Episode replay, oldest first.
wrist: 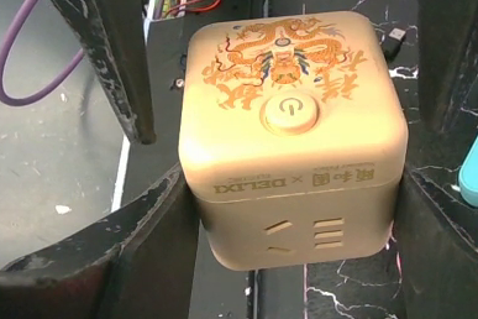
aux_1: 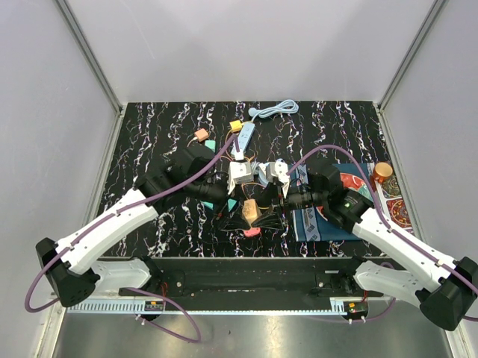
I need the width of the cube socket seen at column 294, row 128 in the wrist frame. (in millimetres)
55
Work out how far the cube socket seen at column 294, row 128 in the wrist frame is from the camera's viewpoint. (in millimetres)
114
